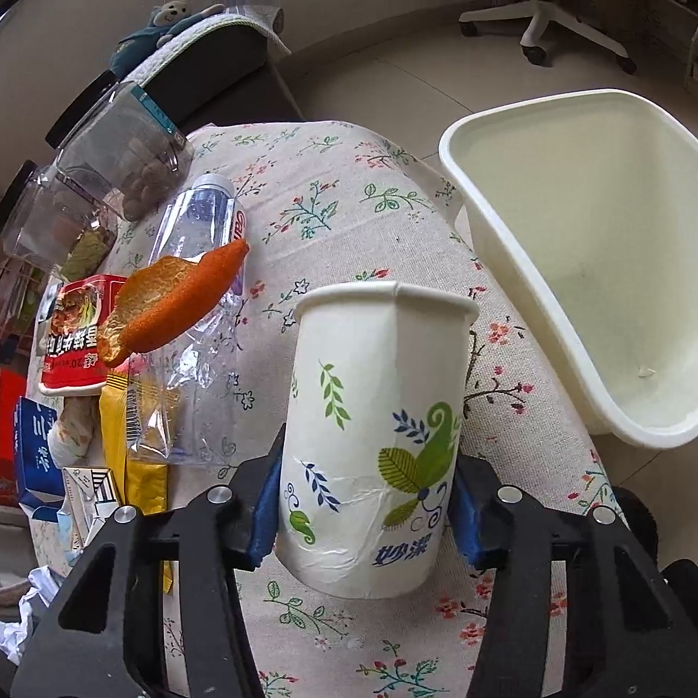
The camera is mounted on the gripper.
If you number the objects in this photo along a horizontal line so that the yellow wrapper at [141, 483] gets a larger number than the cup, do you start counting from the left or right?
(A) right
(B) left
Answer: A
In image coordinates where x increases rightward, what sign, positive or negative, does the horizontal displacement from the cup to the yellow wrapper have?
(A) negative
(B) positive
Answer: A
With only the camera's flash as light, would the yellow wrapper receive less flash light than the cup?
(A) yes
(B) no
Answer: A
